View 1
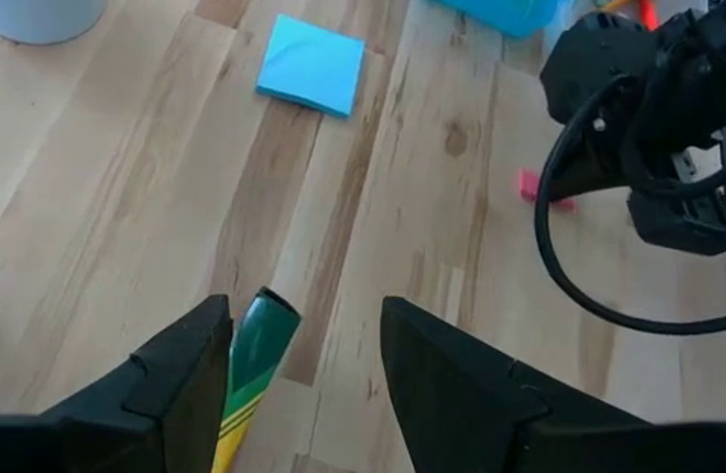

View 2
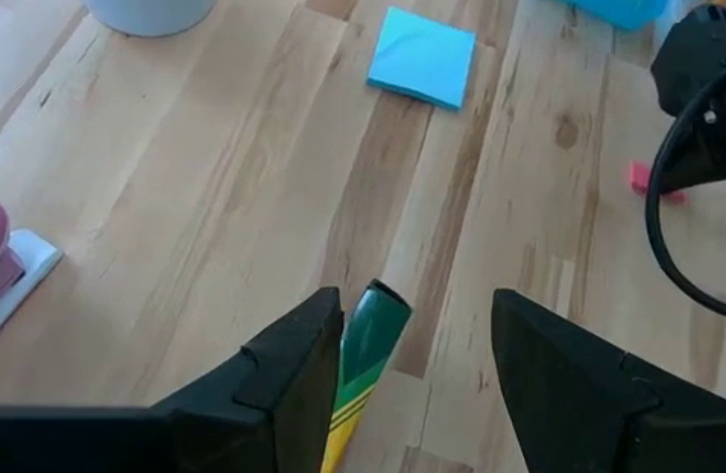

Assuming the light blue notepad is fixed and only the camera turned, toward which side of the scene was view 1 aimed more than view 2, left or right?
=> right
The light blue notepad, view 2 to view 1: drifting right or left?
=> left
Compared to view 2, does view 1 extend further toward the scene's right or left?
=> right
